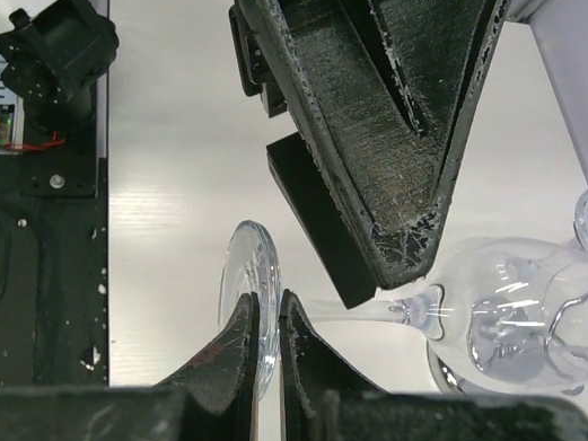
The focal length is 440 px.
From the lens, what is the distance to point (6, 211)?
0.420m

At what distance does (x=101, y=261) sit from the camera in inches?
17.05

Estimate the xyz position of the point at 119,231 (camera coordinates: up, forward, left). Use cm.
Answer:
(-1.2, 45.1, 18.0)

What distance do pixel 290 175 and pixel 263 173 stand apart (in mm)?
344

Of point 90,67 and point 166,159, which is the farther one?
point 166,159

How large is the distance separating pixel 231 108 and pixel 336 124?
46.9 cm

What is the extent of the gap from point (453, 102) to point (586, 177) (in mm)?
744

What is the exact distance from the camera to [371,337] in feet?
1.619

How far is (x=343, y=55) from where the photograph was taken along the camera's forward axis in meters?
0.107

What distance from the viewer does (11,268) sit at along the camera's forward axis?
0.402 m

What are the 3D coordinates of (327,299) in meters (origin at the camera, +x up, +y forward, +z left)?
(-0.089, 0.494, -0.038)

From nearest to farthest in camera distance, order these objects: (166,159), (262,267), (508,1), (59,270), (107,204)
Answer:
1. (508,1)
2. (262,267)
3. (59,270)
4. (107,204)
5. (166,159)

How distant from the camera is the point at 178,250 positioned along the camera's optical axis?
18.21 inches

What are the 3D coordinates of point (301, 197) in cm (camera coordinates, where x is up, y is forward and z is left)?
(0.9, 18.7, -0.3)

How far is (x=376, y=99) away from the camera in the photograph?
10.5cm

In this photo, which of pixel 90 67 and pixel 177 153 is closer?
pixel 90 67

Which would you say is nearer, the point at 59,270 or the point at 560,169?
the point at 59,270

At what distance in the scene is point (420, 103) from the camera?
10.5cm

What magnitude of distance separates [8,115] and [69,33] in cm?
15.6

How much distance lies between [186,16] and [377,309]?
0.444m

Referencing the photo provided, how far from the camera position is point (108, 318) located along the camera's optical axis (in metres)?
0.416

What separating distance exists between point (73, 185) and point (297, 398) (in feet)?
1.463

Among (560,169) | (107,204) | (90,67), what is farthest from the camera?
(560,169)
